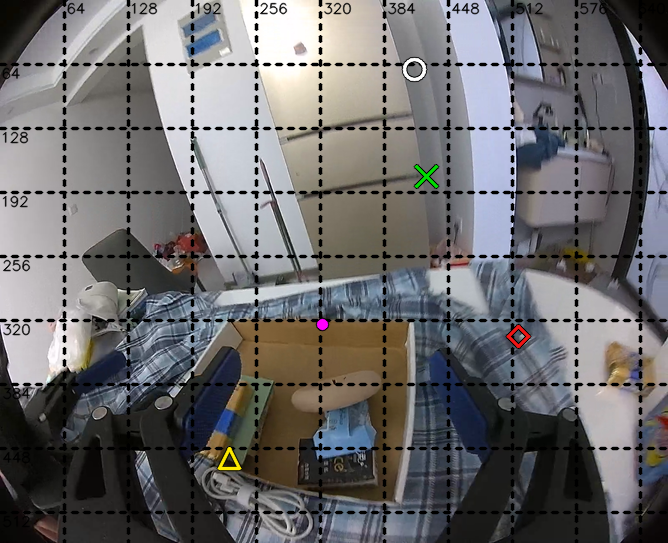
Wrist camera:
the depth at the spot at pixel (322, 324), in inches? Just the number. 11.5
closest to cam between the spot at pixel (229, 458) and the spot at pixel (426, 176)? spot at pixel (229, 458)
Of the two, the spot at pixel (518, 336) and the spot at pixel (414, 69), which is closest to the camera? spot at pixel (518, 336)
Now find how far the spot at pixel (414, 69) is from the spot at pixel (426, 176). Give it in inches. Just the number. 26.8
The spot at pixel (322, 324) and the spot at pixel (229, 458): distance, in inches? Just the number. 7.1
